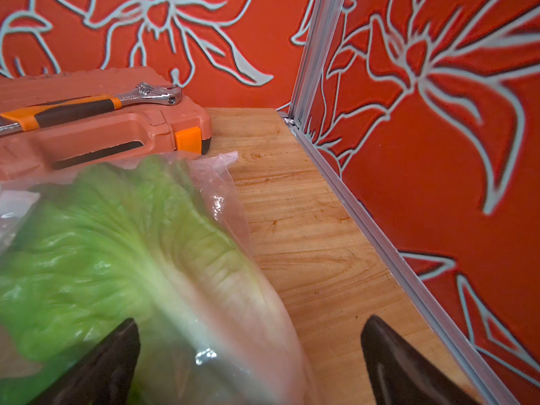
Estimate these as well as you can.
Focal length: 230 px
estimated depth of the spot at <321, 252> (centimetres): 26
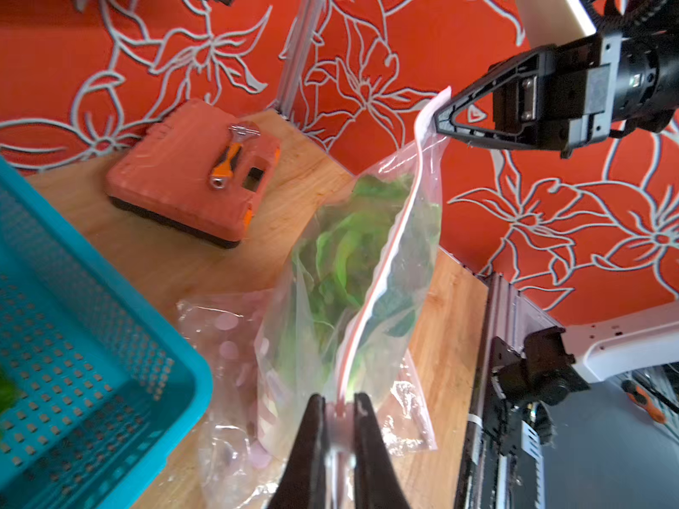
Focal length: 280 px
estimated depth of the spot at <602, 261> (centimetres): 62
